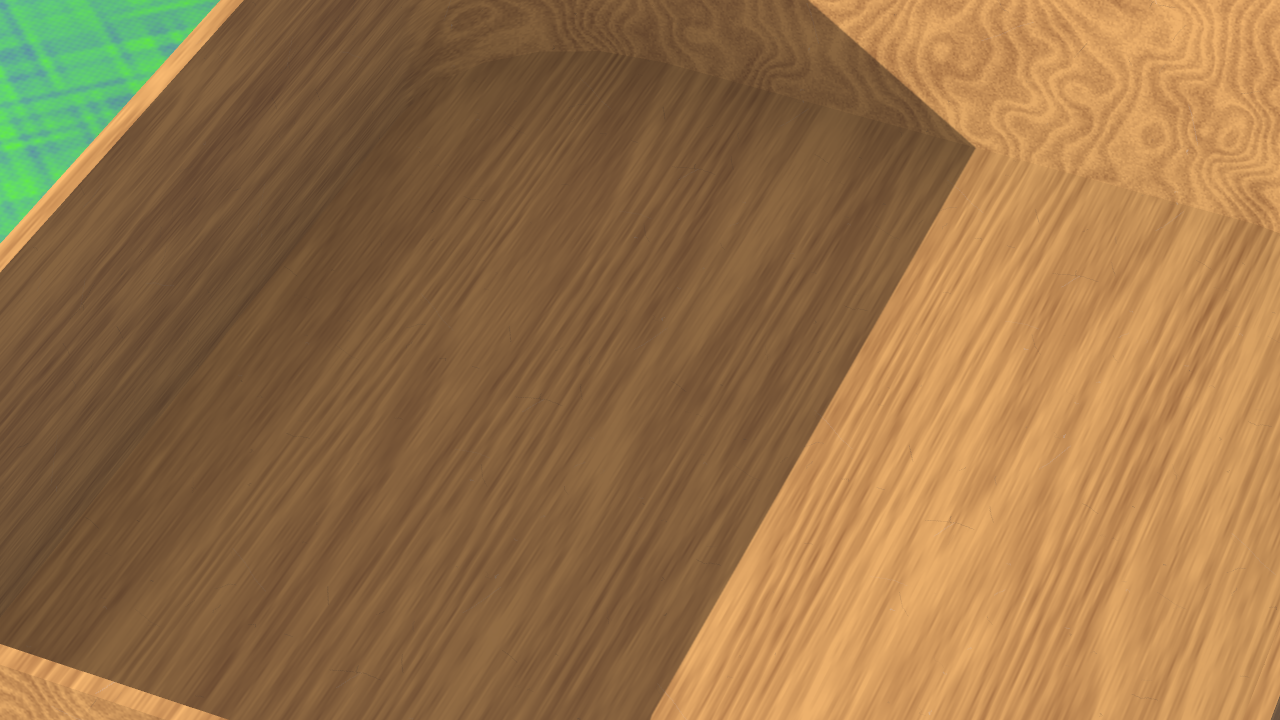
How much distance lies between the spot at 540,105 and the spot at 382,59, point to point (metres)? Answer: 0.034
What's the distance from my viewpoint to the spot at 750,387 (metres)? Answer: 0.592
Distance between the spot at 791,338 and the spot at 125,312 please
Give it in metres. Answer: 0.112
